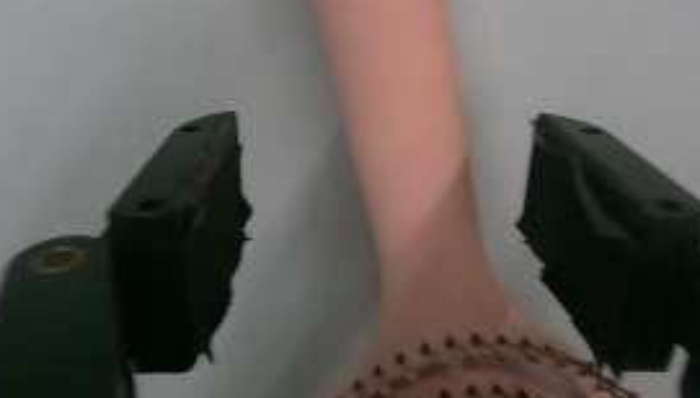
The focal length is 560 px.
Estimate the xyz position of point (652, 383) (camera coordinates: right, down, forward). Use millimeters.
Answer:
(62, 38, 117)

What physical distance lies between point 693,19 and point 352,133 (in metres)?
0.09

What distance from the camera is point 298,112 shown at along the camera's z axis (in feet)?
0.44

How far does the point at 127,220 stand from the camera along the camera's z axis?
2.81 inches

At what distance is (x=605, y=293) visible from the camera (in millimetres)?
80

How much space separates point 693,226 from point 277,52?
95 mm

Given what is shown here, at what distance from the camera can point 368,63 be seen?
0.360 feet

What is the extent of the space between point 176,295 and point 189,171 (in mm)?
19

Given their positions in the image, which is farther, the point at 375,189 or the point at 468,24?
the point at 468,24

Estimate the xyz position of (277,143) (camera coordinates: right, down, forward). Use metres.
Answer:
(-0.017, -0.013, 0.132)

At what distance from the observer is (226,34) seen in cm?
13.4

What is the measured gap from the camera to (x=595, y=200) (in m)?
0.08

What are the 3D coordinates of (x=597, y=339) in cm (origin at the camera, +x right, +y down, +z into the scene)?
(3.7, 2.1, 8.4)

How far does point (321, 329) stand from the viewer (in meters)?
0.13

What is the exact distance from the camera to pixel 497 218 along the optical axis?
131mm

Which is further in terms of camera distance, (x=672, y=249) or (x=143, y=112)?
(x=143, y=112)

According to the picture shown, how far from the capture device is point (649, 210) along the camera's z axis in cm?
7.2

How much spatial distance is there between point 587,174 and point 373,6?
0.163 feet

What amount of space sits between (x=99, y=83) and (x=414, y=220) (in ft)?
0.28

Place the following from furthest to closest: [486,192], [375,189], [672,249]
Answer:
1. [486,192]
2. [375,189]
3. [672,249]

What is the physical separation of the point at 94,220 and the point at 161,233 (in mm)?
70

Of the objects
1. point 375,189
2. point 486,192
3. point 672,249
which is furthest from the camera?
point 486,192
